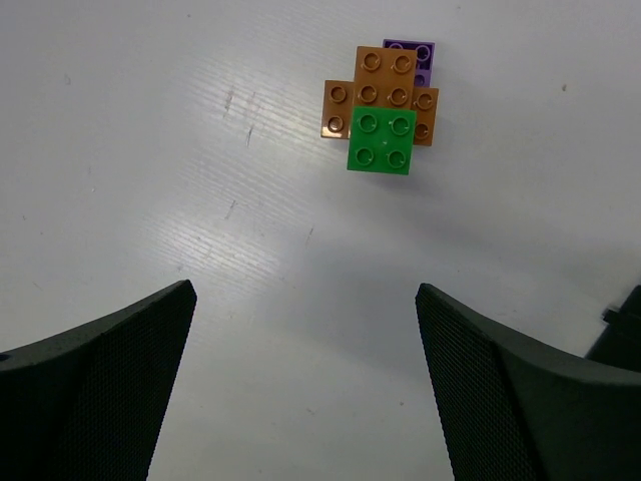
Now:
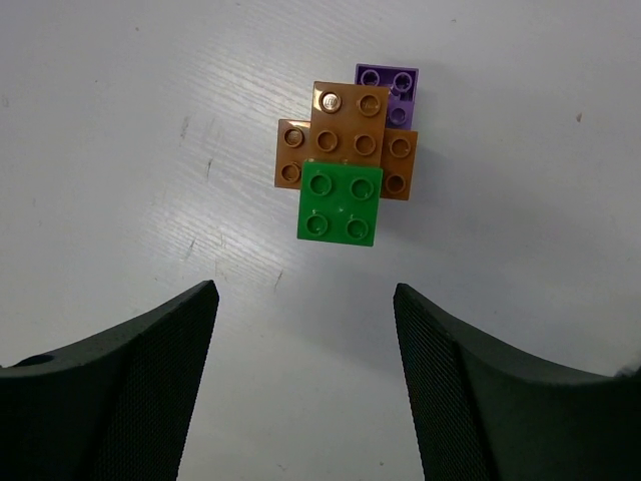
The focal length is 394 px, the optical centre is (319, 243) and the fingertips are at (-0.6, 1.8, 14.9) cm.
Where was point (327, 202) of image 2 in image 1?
[372, 138]
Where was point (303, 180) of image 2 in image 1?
[354, 120]
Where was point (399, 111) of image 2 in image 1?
[419, 77]
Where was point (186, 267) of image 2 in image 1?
[227, 226]
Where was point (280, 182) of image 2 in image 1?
[326, 133]
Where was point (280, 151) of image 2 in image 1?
[327, 106]
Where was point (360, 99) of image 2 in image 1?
[395, 59]
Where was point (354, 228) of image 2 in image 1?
[394, 158]
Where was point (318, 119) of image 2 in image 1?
[361, 76]
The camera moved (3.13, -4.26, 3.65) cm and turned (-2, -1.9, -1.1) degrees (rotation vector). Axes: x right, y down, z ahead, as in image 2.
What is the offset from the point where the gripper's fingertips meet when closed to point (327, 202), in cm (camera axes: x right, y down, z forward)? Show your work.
Same point in image 1: (372, 138)
Lens distortion: small
Corrected for the turn = (372, 138) rotated by (2, 1.9, 1.1) degrees = (388, 124)
Shift in y = 124 - 202 = -78 px
Pixels from centre = 124 - 243 = -119 px
Depth = (focal length × move down - pixels from centre × move ahead) / shift = (394 × (-4.26) - (-119) × 3.65) / (-78) = (-1678.44 - (-434.35)) / (-78) = -1244.09 / (-78) = 15.9 cm
Right of the camera = (x - centre x) × depth / focal length = (327 - 319) × 15.9 / 394 = 0.3 cm
Down from the camera = (y - centre y) × depth / focal length = (202 - 243) × 15.9 / 394 = -1.7 cm
Offset = (right, down, depth) - fingertips = (0.3, -1.7, 15.9) - (-0.6, 1.8, 14.9) = (0.9, -3.5, 1.0) cm
Between the fingers? no
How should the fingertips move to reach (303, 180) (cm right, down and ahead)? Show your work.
Same point in image 1: (354, 120)
Lens distortion: small
Corrected for the turn = (354, 120) rotated by (2, 1.9, 1.1) degrees = (370, 105)
Shift in y = 105 - 180 = -75 px
Pixels from centre = 105 - 243 = -138 px
Depth = (focal length × move down - pixels from centre × move ahead) / shift = (394 × (-4.26) - (-138) × 3.65) / (-75) = (-1678.44 - (-503.7)) / (-75) = -1174.74 / (-75) = 15.7 cm
Right of the camera = (x - centre x) × depth / focal length = (303 - 319) × 15.7 / 394 = -0.6 cm
Down from the camera = (y - centre y) × depth / focal length = (180 - 243) × 15.7 / 394 = -2.5 cm
Offset = (right, down, depth) - fingertips = (-0.6, -2.5, 15.7) - (-0.6, 1.8, 14.9) = (0.0, -4.3, 0.8) cm
Between the fingers? no
